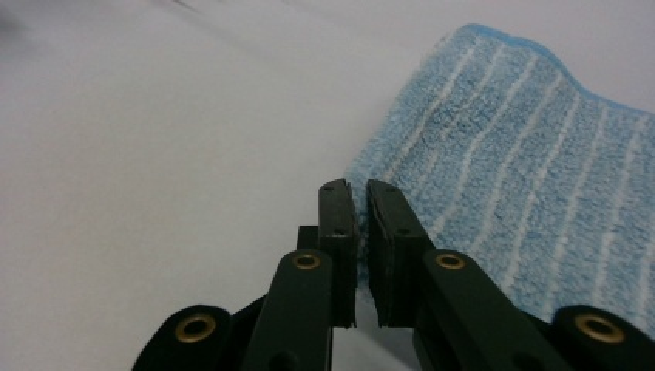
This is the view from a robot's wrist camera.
* **the cloth seen at 533,178 range from camera:** 0.14 meters
* **point 234,322 range from camera:** 0.06 meters
* **point 631,129 range from camera:** 0.16 meters
* **point 436,255 range from camera:** 0.07 meters
* **point 513,289 range from camera:** 0.11 meters
* **point 186,211 range from camera:** 0.17 meters
* **greater camera distance (point 416,57, point 139,348):** Point 416,57
